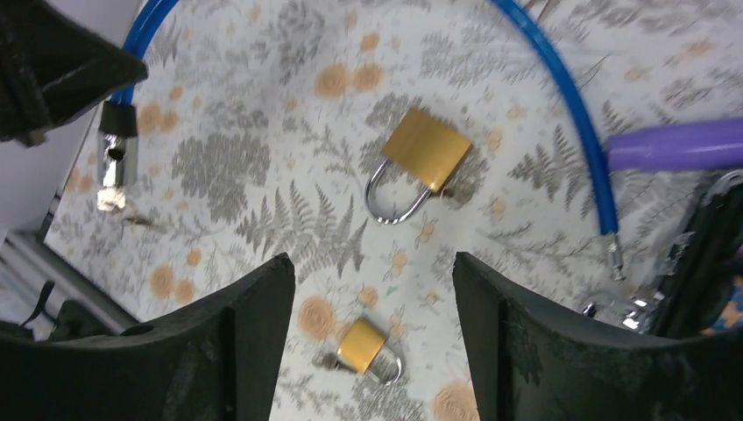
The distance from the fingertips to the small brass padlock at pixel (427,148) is 19.4 centimeters.
